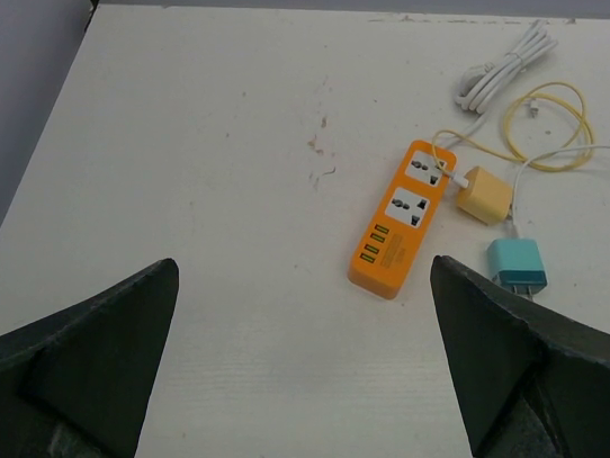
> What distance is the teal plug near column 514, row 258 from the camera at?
Around 0.384 meters
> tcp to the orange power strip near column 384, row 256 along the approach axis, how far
Around 0.130 meters
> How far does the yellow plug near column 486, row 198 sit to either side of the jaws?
Right 0.156 meters
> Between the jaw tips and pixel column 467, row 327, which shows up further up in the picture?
The jaw tips
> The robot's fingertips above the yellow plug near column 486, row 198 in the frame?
No
